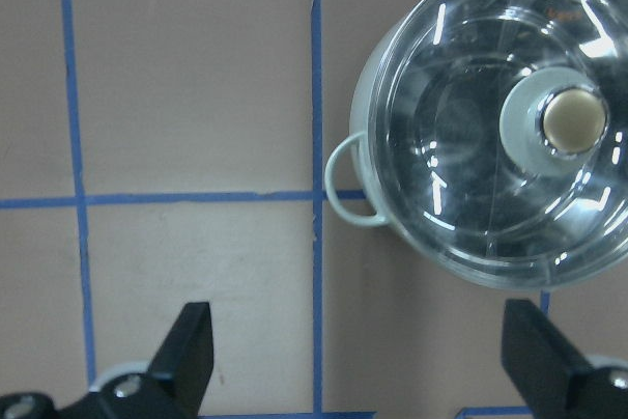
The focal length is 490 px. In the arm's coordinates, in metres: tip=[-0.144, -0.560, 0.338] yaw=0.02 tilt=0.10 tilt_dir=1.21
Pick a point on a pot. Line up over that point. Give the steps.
Pot: pixel (551, 47)
Spot straight below the gripper: (333, 214)
Offset right in the image ≈ 0.180 m
Offset up in the image ≈ 0.128 m
Image right, in the arm's axes = (cos(yaw), sin(yaw)) = (cos(0.02), sin(0.02)) = (1.000, 0.020)
Image up, in the arm's axes = (-sin(yaw), cos(yaw)) = (-0.020, 1.000)
Move = offset right × image right + offset up × image up = 0.180 × (1.000, 0.020) + 0.128 × (-0.020, 1.000) = (0.177, 0.132) m
New position = tip + move = (-0.144, -0.560) + (0.177, 0.132) = (0.033, -0.428) m
Length of the move = √(0.177² + 0.132²) = 0.221 m
Already lined up (within 0.02 m)? 0.221 ≥ 0.02, so no
